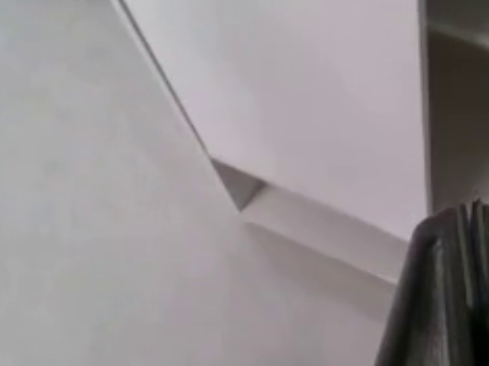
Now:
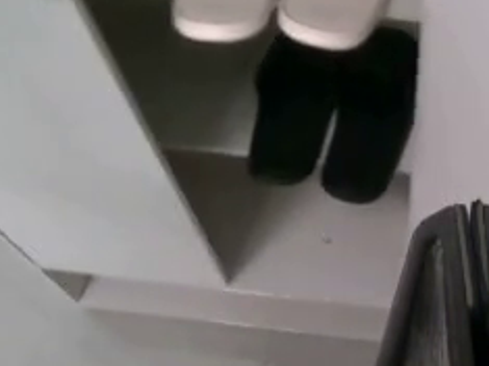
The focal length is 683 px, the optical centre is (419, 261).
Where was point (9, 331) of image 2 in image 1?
[162, 227]
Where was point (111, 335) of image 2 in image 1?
[271, 263]
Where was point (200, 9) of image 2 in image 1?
out of view
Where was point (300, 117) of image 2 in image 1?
out of view
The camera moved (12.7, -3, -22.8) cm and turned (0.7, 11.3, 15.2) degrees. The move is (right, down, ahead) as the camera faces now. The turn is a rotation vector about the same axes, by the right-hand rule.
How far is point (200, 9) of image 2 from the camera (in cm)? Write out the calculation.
Same point in image 1: out of view, so can't triangulate
Depth by eye ≈ 53.1 cm
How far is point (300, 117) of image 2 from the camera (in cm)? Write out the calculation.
Same point in image 1: out of view, so can't triangulate
Depth by eye ≈ 73.4 cm
